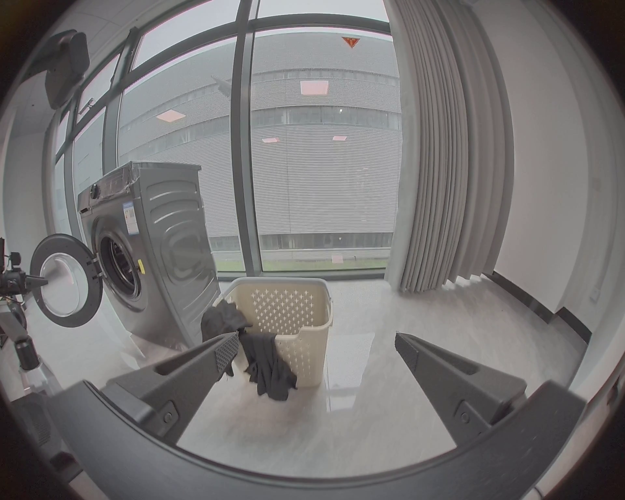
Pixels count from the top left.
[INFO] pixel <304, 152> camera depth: 100.6 cm
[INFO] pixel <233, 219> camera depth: 113.6 cm
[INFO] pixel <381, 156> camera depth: 101.8 cm
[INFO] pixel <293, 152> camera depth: 100.4 cm
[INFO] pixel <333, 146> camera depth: 99.6 cm
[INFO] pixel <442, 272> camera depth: 101.4 cm
